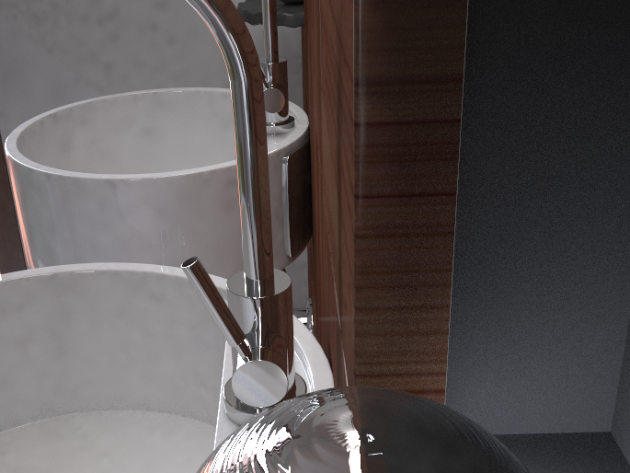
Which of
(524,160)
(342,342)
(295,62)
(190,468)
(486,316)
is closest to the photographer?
(524,160)

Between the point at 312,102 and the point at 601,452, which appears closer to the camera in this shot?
the point at 601,452

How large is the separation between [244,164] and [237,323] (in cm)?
9

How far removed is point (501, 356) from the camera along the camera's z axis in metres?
0.36

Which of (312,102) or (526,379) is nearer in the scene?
(526,379)

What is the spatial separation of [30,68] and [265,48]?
68cm

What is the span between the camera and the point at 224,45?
45cm

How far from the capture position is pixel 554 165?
0.32 m

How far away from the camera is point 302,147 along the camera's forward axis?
1.06 metres

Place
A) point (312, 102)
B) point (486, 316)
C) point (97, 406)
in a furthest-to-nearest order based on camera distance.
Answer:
point (312, 102)
point (97, 406)
point (486, 316)

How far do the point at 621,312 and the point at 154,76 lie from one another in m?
1.33

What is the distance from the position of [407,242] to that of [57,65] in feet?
4.48

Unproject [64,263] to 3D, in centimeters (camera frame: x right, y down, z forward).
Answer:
(-31, 3, 101)

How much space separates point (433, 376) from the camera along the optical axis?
0.36 meters

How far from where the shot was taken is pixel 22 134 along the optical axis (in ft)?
3.66

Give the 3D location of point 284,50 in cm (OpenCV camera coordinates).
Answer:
(-6, -35, 155)

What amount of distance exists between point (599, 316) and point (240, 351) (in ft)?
0.69

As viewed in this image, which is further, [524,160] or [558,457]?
[558,457]

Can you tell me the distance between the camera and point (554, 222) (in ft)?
1.09

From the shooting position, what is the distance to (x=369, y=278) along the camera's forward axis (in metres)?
0.34

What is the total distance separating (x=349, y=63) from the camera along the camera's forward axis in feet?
1.06

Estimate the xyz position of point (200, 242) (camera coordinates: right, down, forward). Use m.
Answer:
(-0.14, 0.01, 0.98)

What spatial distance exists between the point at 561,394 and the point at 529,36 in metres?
0.16
